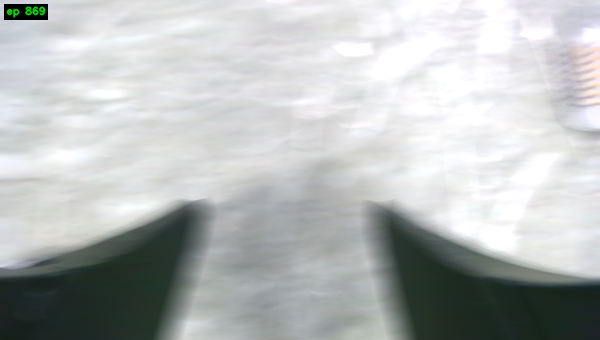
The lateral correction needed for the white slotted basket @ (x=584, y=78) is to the right.
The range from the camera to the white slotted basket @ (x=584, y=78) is 249 mm.
